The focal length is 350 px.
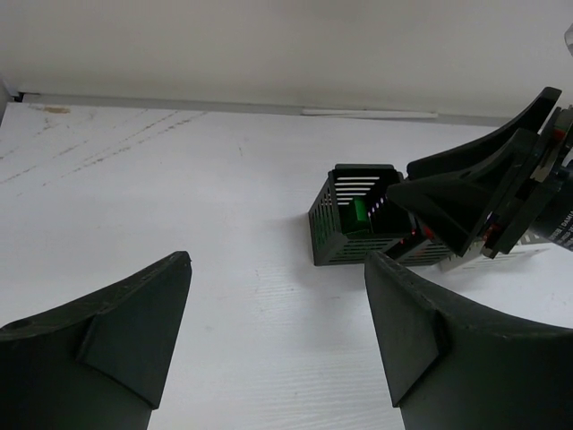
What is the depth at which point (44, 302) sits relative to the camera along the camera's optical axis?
0.359m

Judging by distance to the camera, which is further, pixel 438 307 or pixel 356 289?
pixel 356 289

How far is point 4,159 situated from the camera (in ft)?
1.354

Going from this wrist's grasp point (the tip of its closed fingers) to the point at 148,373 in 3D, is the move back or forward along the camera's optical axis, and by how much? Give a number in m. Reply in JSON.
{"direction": "back", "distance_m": 0.043}

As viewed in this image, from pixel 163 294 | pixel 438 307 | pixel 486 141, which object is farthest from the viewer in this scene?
pixel 486 141

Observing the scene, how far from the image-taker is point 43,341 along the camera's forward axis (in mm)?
62

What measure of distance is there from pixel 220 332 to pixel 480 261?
31.5 cm

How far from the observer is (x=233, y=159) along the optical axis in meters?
0.472

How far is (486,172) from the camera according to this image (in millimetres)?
221

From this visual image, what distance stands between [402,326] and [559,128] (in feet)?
0.598

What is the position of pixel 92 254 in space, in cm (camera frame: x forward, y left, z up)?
(38.7, 21.9, -3.9)

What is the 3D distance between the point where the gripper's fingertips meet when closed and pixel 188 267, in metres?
0.038

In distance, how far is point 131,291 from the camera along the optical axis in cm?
9.8

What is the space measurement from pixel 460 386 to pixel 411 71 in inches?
21.04

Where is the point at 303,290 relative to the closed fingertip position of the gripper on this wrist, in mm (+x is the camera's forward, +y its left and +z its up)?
(268, -23, -68)

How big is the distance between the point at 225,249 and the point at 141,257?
0.095m

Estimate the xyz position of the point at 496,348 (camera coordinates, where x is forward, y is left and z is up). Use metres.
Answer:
(0.055, -0.033, -0.021)

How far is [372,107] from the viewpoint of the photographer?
57.9cm

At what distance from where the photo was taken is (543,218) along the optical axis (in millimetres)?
219

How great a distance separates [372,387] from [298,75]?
41.7 centimetres

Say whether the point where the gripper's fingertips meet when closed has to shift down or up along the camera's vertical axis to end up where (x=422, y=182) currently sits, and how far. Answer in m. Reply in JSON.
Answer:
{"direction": "up", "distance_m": 0.045}

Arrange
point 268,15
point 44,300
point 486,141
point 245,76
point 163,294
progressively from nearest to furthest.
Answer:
point 163,294
point 486,141
point 44,300
point 268,15
point 245,76

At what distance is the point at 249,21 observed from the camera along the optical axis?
0.412 metres

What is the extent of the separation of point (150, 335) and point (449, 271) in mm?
432

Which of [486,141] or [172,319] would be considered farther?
[486,141]

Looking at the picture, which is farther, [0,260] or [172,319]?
[0,260]

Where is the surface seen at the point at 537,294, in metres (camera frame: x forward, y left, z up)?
(0.478, -0.342, -0.102)
